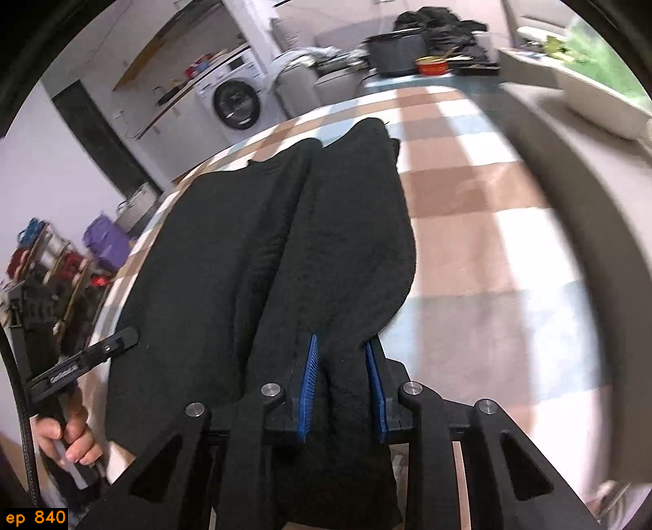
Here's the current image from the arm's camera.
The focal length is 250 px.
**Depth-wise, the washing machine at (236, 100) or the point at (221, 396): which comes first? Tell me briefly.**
The point at (221, 396), I think.

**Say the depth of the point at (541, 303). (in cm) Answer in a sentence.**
It's about 10.6 centimetres away.

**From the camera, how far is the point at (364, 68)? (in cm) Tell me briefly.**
Depth: 117.7 centimetres.

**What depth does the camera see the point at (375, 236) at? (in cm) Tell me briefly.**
Depth: 16.7 centimetres.

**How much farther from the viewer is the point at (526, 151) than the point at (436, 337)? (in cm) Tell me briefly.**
Around 4.7 centimetres deeper.

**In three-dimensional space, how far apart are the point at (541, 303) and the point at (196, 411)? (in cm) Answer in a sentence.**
I'd say 17.0 centimetres.

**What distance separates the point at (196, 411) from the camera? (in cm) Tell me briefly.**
Estimated at 6.2 centimetres.

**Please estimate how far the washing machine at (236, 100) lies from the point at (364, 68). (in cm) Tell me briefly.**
About 120.4 centimetres apart.

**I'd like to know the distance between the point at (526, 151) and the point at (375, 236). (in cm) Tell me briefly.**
Around 20.0 centimetres.

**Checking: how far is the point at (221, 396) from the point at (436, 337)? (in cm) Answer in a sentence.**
It comes to 13.5 centimetres.

